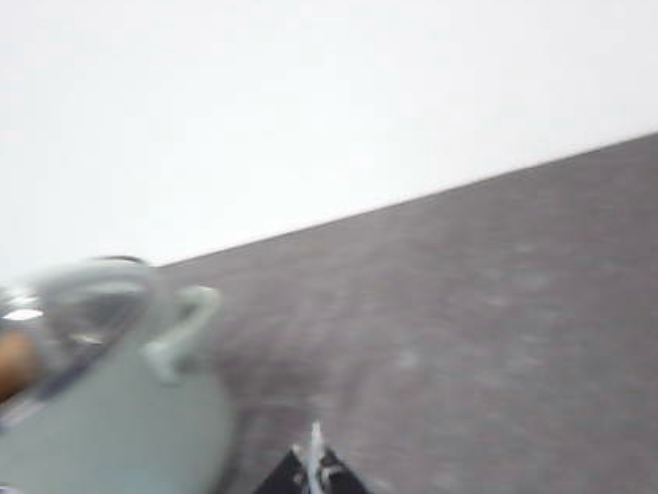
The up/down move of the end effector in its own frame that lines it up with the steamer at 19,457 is 11.0 cm down.
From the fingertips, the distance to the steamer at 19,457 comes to 25.6 cm.
